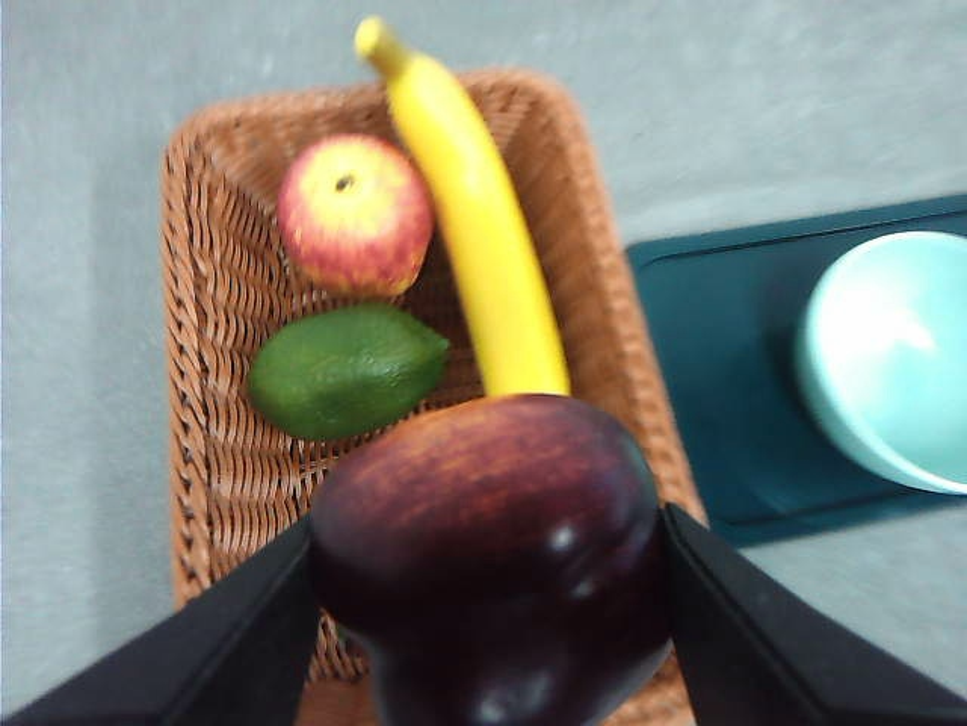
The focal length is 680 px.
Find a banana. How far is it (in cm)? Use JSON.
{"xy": [502, 288], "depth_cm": 30.9}
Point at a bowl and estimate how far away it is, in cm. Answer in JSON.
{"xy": [881, 341], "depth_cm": 36.1}
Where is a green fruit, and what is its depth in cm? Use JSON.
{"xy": [343, 371], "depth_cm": 28.1}
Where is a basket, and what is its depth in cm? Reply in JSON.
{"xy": [244, 477], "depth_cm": 28.7}
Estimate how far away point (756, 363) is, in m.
0.356
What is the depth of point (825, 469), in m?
0.338
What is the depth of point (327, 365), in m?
0.281
